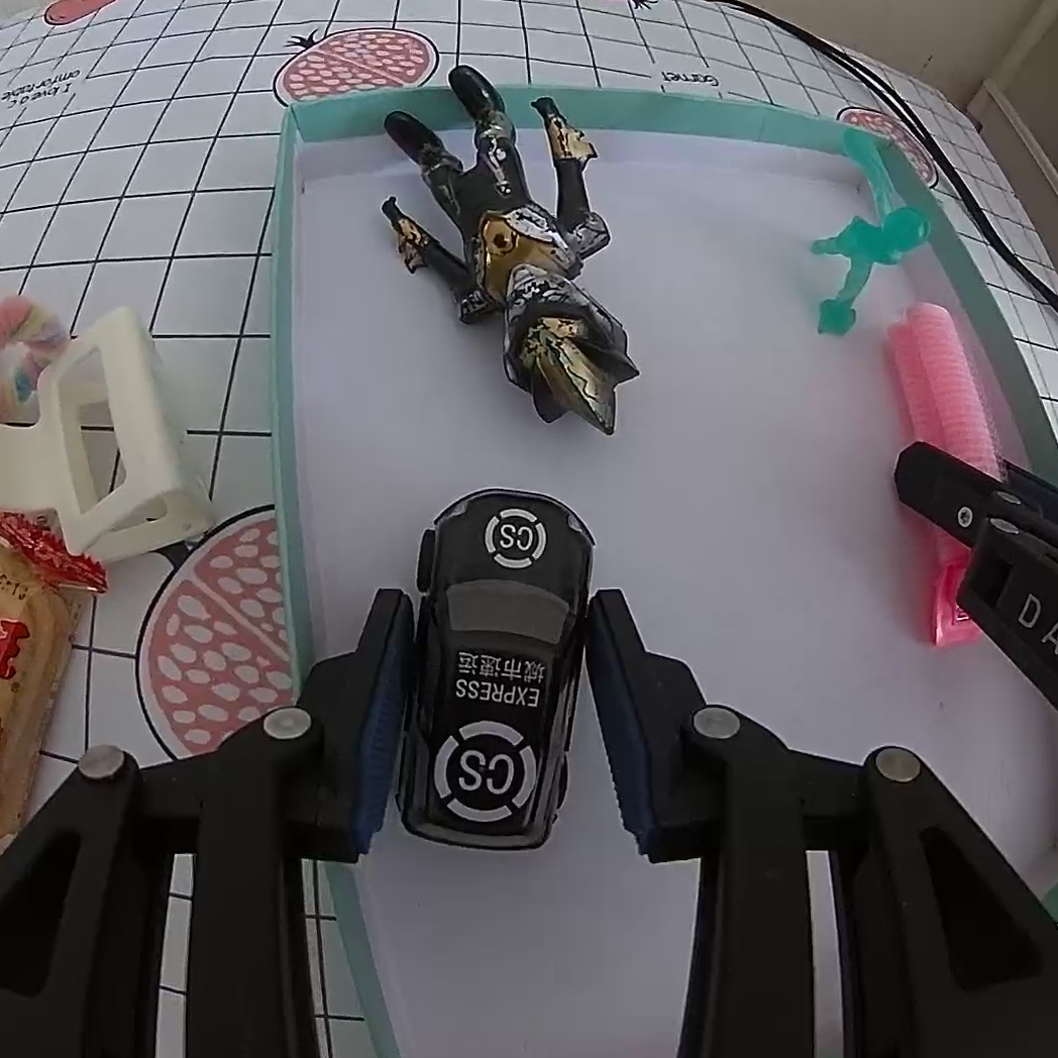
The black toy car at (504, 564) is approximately 2.9 cm in width.
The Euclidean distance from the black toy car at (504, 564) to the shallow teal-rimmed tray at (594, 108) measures 15.2 cm.
